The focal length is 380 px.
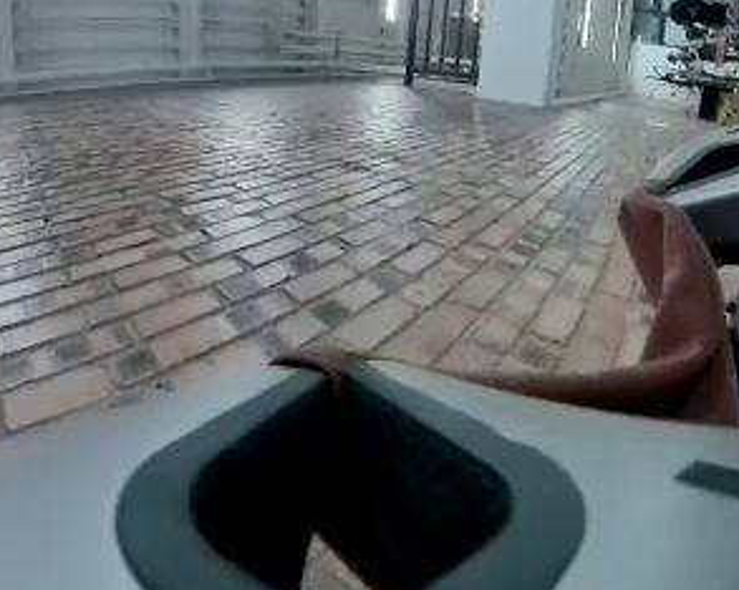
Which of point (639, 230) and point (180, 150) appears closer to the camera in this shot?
point (639, 230)

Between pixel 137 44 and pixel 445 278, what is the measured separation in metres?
4.245

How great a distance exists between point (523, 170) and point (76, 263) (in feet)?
4.020

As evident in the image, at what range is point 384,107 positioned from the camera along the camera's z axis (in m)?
2.118

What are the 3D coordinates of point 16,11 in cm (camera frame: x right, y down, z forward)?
(-323.2, -227.3, 192.4)

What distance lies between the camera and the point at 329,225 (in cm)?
73.0

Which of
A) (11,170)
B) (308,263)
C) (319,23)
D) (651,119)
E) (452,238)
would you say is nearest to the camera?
(308,263)

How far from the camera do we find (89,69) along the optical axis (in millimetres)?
2666

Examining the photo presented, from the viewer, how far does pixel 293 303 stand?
1.731 ft

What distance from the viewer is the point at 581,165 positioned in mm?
1276

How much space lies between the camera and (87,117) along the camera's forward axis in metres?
1.443

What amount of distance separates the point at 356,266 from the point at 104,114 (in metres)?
1.823

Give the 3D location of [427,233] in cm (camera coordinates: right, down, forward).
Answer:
(11.4, -11.7, 73.9)

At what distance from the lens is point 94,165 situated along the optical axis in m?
0.899

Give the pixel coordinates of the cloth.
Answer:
(682,313)

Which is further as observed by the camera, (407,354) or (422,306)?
(422,306)

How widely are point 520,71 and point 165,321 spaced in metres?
3.450

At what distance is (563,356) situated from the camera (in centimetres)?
47.9
